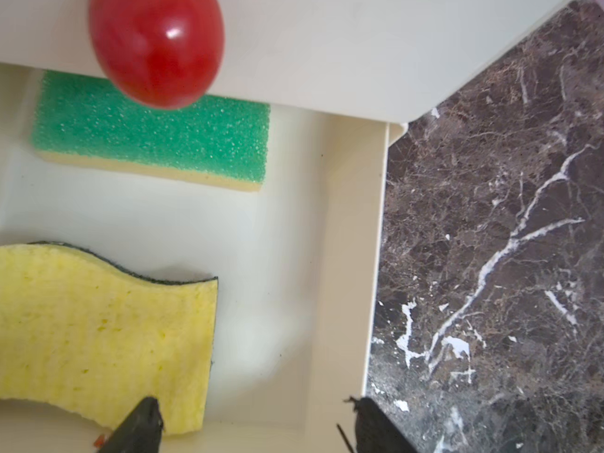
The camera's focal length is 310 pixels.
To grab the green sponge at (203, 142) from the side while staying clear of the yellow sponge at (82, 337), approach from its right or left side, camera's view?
Right
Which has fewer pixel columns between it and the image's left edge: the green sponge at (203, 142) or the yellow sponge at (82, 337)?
The yellow sponge
